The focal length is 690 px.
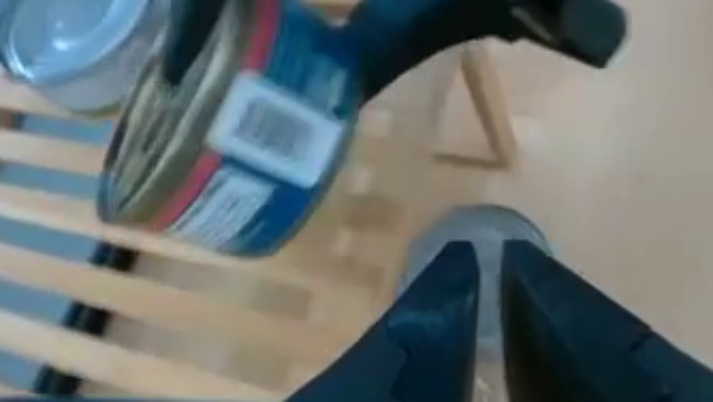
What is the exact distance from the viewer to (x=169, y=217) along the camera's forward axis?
190 mm

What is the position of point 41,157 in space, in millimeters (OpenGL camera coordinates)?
(-149, 21, -340)

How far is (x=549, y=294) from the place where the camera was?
8.2 centimetres

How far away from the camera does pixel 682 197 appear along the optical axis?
391 mm

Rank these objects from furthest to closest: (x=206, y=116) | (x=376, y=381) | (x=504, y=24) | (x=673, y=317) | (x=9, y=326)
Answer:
(x=673, y=317), (x=9, y=326), (x=504, y=24), (x=206, y=116), (x=376, y=381)

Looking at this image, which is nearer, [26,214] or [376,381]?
[376,381]

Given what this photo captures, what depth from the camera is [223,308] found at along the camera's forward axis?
0.276m

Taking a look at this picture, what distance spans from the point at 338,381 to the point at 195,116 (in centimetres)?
12.5

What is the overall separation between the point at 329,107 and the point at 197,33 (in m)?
0.040

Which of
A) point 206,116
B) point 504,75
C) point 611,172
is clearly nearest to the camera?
point 206,116

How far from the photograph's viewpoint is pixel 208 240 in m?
0.196

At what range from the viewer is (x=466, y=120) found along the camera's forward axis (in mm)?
458

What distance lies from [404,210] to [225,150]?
0.331ft

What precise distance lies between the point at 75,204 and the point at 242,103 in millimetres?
168

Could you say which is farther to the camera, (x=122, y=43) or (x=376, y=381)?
(x=122, y=43)

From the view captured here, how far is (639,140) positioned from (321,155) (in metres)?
0.288

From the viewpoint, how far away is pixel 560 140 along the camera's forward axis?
0.431 metres

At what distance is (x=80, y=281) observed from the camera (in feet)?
0.998

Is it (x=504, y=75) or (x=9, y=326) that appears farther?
(x=504, y=75)

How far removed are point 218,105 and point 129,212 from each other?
0.039 m

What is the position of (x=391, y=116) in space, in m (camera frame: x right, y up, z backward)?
(0.015, 0.035, -0.286)

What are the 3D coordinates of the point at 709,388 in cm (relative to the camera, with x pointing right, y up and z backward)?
(3.2, -1.7, -6.0)

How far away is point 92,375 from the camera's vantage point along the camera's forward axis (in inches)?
11.32
